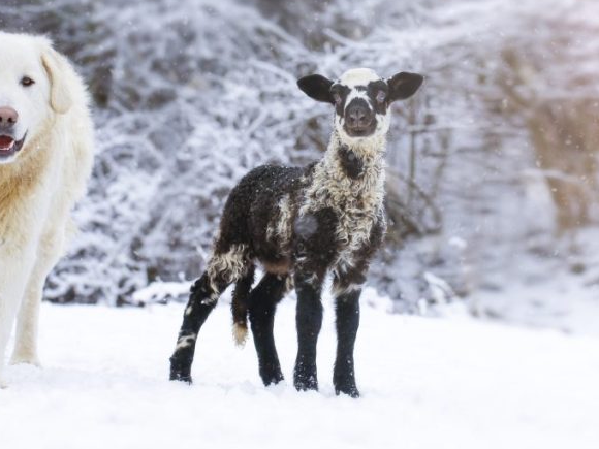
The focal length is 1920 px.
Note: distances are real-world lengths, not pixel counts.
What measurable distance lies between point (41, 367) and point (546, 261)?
17895 mm

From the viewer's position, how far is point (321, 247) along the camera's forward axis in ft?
29.9

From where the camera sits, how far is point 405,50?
22785 millimetres

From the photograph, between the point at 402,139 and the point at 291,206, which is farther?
the point at 402,139

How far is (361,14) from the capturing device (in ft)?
76.9

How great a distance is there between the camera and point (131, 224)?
22603 mm

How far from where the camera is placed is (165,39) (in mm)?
23656

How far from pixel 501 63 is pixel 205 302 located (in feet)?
52.0

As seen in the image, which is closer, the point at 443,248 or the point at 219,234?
the point at 219,234

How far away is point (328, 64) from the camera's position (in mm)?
22241

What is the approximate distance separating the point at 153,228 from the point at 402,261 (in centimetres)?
305

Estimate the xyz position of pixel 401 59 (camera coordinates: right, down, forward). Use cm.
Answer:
(122, -199, 2299)

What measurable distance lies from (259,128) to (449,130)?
370 cm

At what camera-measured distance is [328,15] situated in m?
24.3

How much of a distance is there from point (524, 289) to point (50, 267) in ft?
55.0

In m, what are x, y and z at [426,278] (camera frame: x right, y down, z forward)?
(1.54, 0.65, 23.26)

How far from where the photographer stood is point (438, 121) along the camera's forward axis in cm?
2449

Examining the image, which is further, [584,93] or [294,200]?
[584,93]

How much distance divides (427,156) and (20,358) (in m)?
14.6

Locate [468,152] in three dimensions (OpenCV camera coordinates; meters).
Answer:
(2.32, -0.99, 26.27)

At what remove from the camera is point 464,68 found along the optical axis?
81.6 feet
